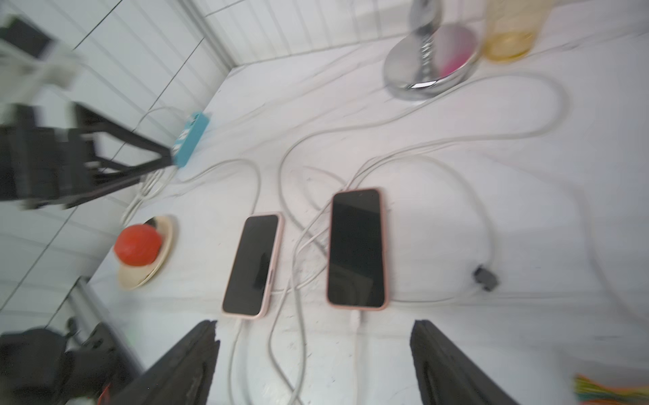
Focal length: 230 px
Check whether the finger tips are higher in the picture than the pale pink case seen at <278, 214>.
no
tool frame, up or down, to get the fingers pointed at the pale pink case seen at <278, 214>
down
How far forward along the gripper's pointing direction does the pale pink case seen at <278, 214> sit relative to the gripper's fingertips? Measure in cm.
27.2 centimeters
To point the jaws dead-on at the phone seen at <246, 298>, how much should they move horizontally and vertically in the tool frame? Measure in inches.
left: 4.3 inches, down: 7.1 inches
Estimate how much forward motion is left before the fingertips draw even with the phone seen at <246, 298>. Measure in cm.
17.8 centimeters
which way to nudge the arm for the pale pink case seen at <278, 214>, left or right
left
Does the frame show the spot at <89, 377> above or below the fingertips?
below
